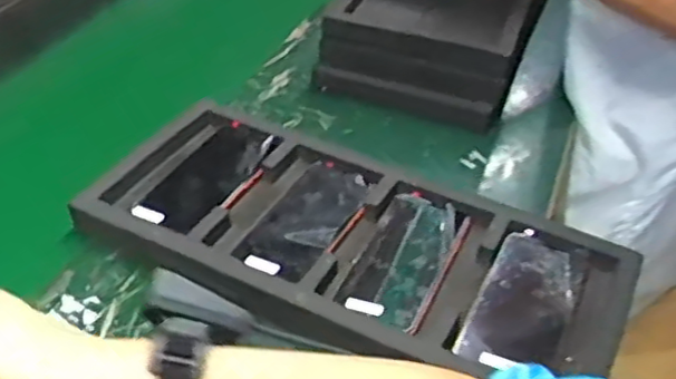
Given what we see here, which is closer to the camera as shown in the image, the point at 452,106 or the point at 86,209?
the point at 86,209

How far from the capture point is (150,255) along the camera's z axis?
0.683 m

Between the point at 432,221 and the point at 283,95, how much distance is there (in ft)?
0.972

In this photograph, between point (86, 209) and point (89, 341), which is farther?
point (86, 209)

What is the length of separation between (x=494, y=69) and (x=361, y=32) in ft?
0.526

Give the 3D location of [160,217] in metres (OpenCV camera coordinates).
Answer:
(-0.170, 0.027, 0.721)

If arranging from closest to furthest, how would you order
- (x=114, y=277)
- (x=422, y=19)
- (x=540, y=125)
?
(x=114, y=277), (x=540, y=125), (x=422, y=19)

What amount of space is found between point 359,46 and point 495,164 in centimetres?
21.4

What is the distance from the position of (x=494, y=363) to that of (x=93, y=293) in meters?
0.348

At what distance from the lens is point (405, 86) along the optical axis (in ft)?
2.988

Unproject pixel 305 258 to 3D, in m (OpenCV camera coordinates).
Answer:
(-0.030, 0.062, 0.684)

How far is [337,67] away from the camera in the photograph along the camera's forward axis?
93.3 centimetres

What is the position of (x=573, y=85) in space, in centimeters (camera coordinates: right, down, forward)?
(28.0, -12.4, 91.9)

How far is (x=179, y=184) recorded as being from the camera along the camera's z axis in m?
0.772

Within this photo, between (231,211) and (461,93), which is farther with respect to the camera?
(461,93)

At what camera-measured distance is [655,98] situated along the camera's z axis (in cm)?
86.5

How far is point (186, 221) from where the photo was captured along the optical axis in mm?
709

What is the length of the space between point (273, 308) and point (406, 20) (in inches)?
21.60

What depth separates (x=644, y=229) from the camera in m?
0.920

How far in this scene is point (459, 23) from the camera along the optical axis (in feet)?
3.372

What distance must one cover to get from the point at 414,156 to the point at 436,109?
2.96 inches

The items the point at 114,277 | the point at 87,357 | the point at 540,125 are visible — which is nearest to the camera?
the point at 87,357

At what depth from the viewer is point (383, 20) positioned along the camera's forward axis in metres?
1.059
